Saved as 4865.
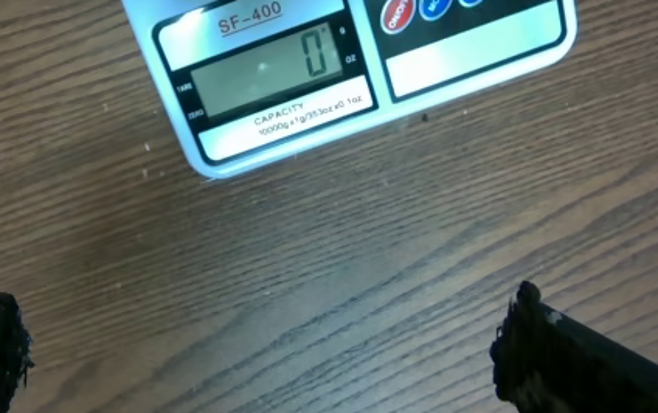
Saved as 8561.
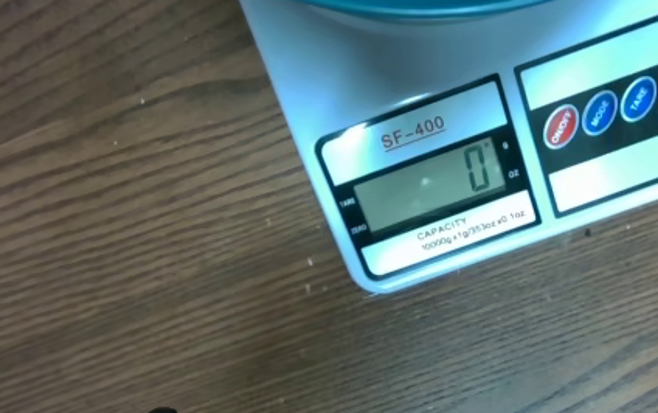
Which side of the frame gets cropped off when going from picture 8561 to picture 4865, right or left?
left

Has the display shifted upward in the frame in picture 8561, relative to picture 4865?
no

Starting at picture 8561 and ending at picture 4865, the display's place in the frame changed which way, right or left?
left

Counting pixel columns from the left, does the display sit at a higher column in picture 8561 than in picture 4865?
yes

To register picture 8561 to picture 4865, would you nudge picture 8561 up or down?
up

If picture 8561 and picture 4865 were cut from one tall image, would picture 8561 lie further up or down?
up

